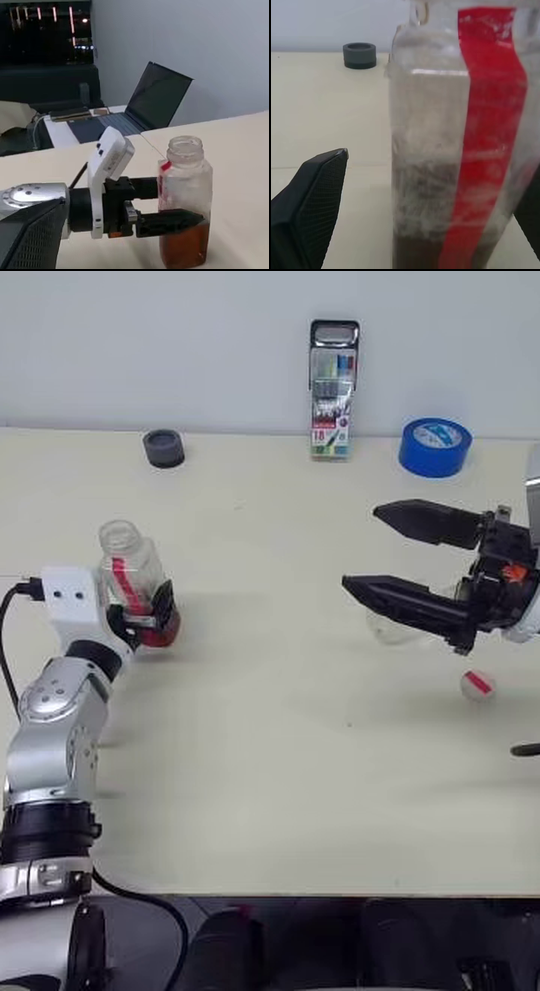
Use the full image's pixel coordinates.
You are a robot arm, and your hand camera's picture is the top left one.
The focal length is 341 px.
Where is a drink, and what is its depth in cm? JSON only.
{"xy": [185, 245], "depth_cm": 38.4}
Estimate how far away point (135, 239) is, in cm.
44.7
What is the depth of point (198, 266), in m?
0.404
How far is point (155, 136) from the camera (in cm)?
72.7
